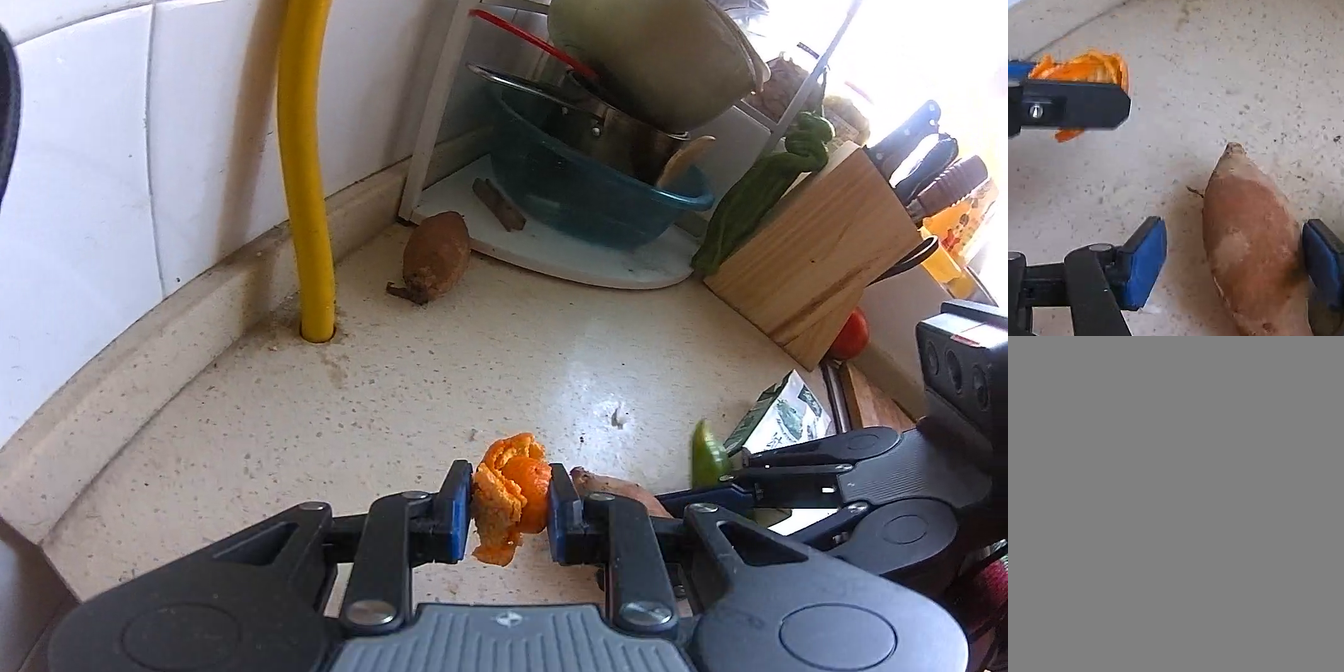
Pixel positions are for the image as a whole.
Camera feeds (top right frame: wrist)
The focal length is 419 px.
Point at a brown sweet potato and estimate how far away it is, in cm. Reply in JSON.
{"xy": [1254, 259], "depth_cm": 11.5}
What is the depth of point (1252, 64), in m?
0.201
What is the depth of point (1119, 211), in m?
0.172
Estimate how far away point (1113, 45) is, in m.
0.244
